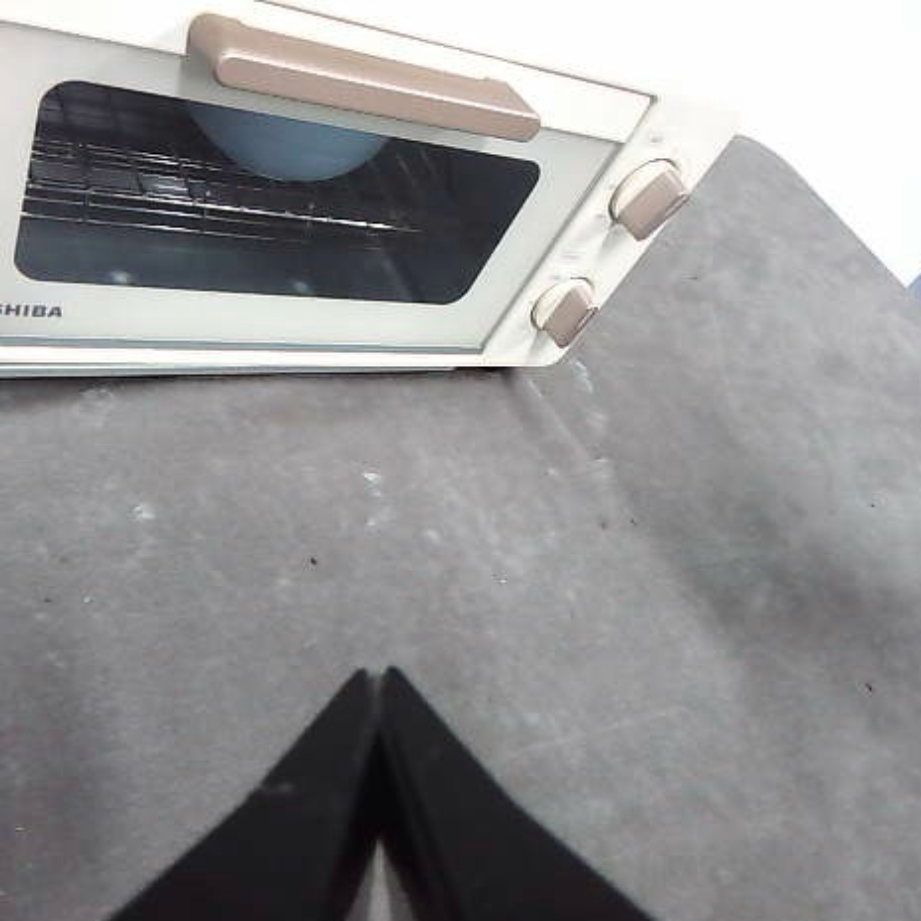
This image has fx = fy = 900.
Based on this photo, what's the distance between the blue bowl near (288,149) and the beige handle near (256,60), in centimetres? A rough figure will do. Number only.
7
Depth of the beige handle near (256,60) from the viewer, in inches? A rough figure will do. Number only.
11
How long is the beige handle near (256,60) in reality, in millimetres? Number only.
135
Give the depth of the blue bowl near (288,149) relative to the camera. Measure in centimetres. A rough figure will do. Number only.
36
